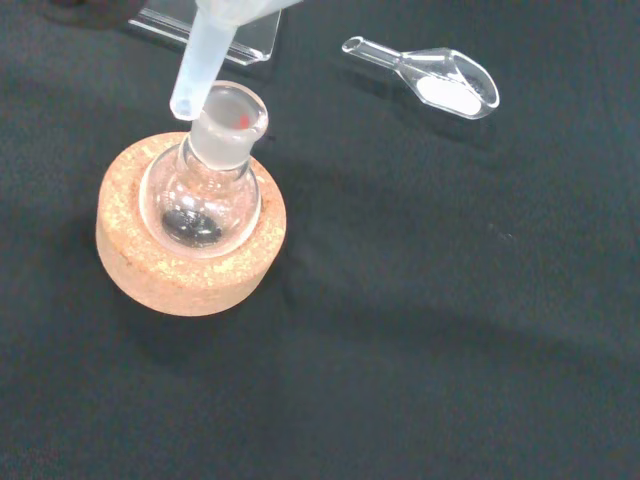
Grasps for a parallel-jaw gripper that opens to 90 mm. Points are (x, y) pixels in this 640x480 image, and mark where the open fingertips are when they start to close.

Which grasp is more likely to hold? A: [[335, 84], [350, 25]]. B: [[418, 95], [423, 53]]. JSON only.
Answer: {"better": "B", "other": "off_balance"}

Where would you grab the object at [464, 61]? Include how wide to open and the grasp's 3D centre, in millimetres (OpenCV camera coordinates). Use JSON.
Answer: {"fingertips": [[416, 104], [424, 45]], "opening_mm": 57, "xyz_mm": [63, -107, 393]}

